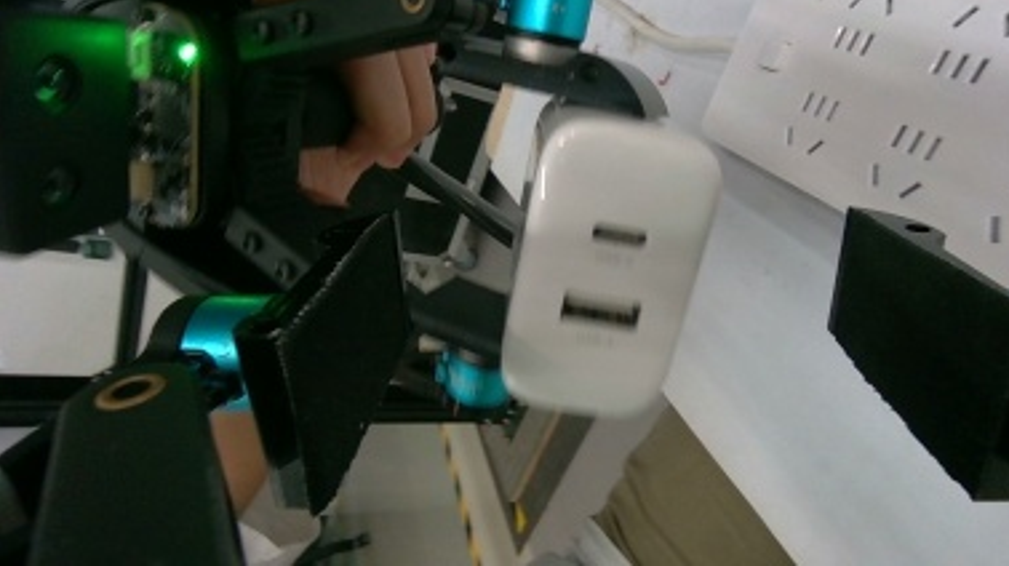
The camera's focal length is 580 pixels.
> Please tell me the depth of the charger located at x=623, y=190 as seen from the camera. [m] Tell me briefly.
Close to 0.099 m.
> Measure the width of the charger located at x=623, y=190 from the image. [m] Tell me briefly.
Around 0.032 m across.
